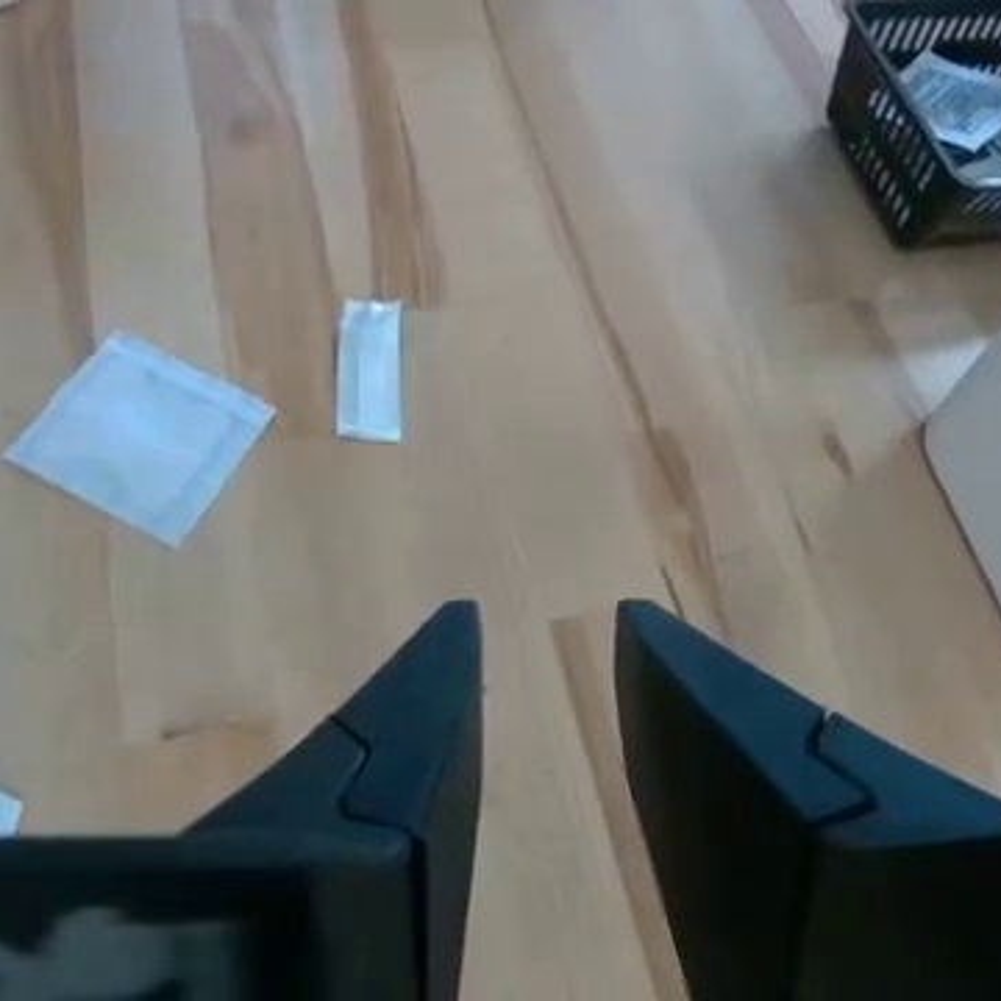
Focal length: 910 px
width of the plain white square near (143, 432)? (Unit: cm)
Best guess: 6.5 cm.

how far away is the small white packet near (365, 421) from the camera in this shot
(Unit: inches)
12.3 in or so.

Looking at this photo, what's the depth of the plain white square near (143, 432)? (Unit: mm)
Roughly 299 mm.

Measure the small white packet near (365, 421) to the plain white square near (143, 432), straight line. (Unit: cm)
~7.3 cm

